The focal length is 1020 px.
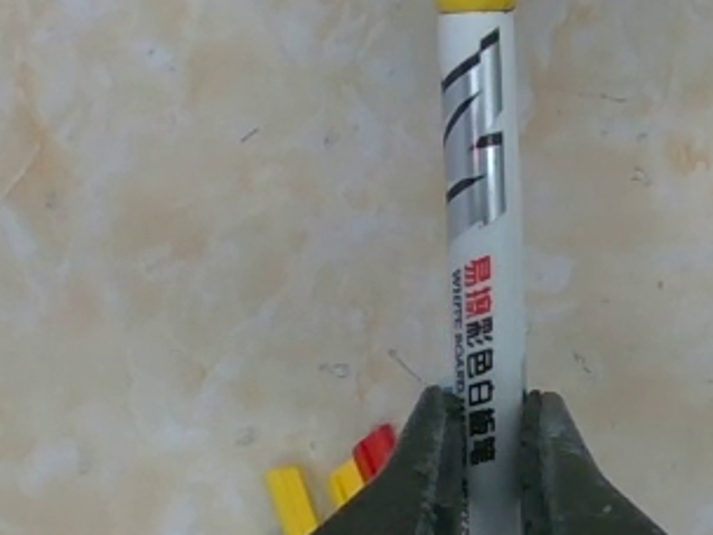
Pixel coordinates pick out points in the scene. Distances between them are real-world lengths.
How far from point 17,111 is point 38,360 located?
0.098 metres

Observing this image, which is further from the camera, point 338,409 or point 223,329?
point 223,329

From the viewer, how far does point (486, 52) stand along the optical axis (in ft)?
0.424

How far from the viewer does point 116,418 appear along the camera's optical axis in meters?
0.363

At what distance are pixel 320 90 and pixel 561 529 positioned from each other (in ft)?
0.921

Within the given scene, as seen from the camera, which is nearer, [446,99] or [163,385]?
[446,99]

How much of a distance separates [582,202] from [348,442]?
107 mm

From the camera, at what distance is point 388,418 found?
1.060 ft

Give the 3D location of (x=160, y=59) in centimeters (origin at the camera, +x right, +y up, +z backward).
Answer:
(-7.1, 7.6, -38.9)

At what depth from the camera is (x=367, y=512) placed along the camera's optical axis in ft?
0.336

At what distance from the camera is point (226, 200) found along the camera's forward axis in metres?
0.365

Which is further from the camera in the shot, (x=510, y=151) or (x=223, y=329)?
(x=223, y=329)

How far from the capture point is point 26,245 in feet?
1.293

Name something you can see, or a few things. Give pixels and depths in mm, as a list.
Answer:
- pen (472, 174): 132 mm

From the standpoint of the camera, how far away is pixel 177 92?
383 millimetres

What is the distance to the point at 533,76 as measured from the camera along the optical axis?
12.97 inches

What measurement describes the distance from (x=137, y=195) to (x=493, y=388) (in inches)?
10.36

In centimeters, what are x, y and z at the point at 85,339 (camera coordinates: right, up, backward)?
(-9.4, -2.6, -37.5)
